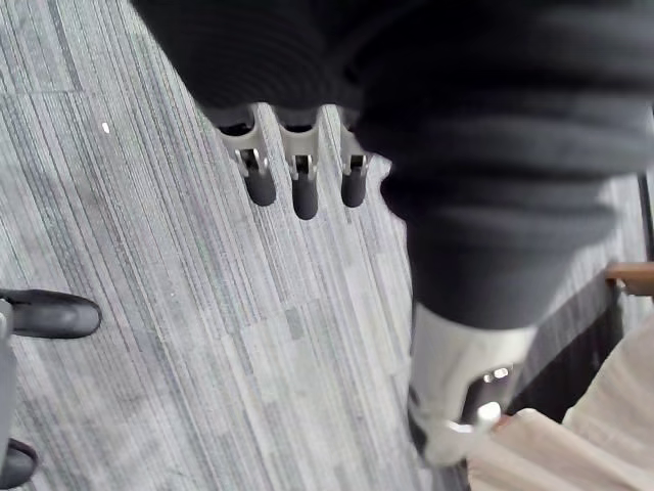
(1) how far is it pixel 30,418 to pixel 24,72
I need it in millimeters.
Solution: 514
(2) Quick one: how much further out is pixel 262,312 than pixel 452,309 in millimeters?
Solution: 552
(3) How far away does pixel 219,472 sit from the point where this was shot in millimeters?
Solution: 578
(4) Give me the range from the camera to pixel 30,418. I need it in millimeters.
Solution: 454
